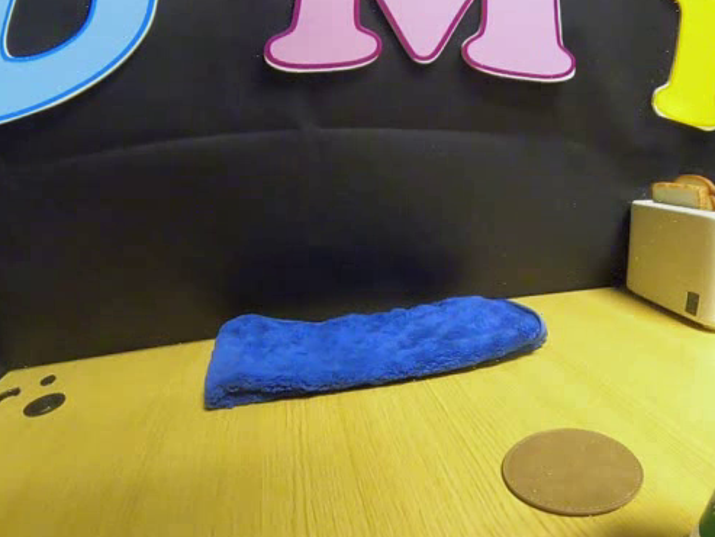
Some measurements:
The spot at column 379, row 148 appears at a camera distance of 53.1 centimetres.
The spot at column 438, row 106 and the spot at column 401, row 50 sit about 9.1 centimetres from each other.
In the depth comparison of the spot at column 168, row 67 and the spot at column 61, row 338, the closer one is the spot at column 168, row 67.
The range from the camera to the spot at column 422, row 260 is 59.6 centimetres.
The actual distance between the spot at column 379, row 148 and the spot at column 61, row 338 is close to 48.6 centimetres.
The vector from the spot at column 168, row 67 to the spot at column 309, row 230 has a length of 27.8 centimetres.
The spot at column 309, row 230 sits 55.4 centimetres from the camera.
